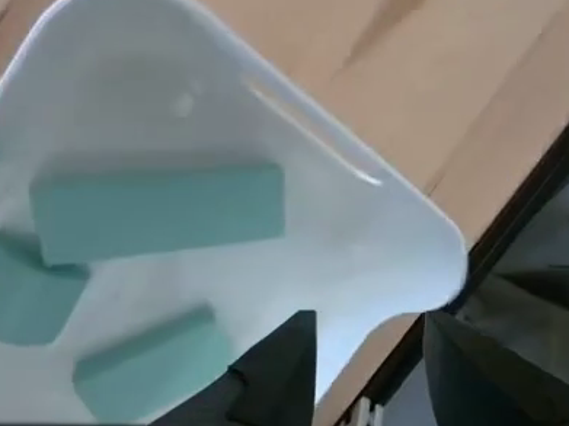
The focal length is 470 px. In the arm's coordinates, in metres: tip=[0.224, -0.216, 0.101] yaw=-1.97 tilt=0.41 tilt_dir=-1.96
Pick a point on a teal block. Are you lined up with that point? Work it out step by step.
Teal block: at (149, 371)
Going straight down, the gripper lands at: (261, 221)
Offset right in the image ≈ -0.054 m
Offset up in the image ≈ -0.062 m
Image right, in the arm's axes = (cos(yaw), sin(yaw)) = (cos(-1.97), sin(-1.97)) = (-0.389, -0.921)
Image up, in the arm's axes = (-sin(yaw), cos(yaw)) = (0.921, -0.389)
Move = offset right * image right + offset up * image up = -0.054 * (-0.389, -0.921) + (-0.062) * (0.921, -0.389) = (-0.036, 0.074) m
New position = tip + move = (0.224, -0.216) + (-0.036, 0.074) = (0.188, -0.142) m
Length of the move = sqrt((-0.036)^2 + 0.074^2) = 0.082 m
Lined up (within 0.02 m)? 0.082 >= 0.02, so no
